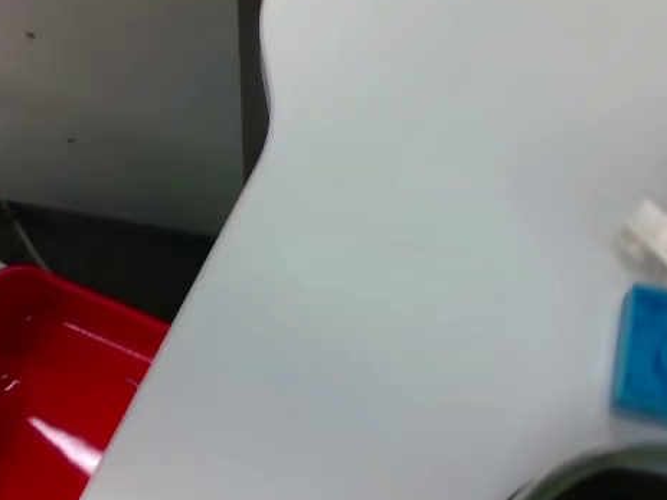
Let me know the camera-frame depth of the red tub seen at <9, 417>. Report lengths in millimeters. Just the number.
744
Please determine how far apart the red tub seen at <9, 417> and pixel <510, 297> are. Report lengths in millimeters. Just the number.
611
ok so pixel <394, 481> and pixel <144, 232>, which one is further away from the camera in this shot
pixel <144, 232>
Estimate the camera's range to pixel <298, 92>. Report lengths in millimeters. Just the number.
268
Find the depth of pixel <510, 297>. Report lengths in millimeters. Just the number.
243
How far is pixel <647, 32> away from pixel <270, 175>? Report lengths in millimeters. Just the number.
130
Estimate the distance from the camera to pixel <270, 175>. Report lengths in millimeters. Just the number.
256
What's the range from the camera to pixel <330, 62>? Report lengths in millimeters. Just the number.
273
